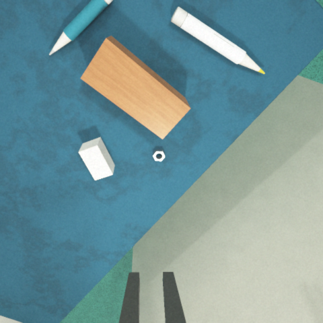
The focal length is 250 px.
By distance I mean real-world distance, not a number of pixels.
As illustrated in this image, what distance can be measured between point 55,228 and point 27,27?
0.329m

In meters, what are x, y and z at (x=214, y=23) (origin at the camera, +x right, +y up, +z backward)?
(0.062, 0.164, -0.299)

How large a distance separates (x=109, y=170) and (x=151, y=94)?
0.425 ft

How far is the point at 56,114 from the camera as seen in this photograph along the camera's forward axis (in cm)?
34.1

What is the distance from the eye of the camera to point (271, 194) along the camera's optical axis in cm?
60.5

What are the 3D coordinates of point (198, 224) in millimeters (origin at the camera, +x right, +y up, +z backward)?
(114, -194, -775)

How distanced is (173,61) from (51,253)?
1.392 ft

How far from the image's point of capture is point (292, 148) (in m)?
0.626

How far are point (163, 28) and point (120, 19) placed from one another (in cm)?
5.3

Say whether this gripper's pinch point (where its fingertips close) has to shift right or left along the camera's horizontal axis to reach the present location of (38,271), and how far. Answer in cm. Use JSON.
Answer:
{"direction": "left", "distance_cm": 25.6}

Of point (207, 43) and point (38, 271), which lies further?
point (38, 271)

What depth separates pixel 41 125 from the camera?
347 mm

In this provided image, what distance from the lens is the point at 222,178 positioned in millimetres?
798

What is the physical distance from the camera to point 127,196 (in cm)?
42.0

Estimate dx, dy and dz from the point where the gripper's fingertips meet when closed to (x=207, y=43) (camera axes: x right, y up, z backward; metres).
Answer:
(0.058, 0.187, -0.196)

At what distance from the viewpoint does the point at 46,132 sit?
0.353 meters

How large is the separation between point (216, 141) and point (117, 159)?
0.153m

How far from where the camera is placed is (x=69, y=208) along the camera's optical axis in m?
0.426

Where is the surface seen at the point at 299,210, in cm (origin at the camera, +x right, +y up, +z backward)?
(27.8, -10.0, -52.3)

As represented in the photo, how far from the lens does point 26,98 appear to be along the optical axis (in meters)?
0.327

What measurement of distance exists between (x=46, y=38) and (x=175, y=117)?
18.6cm
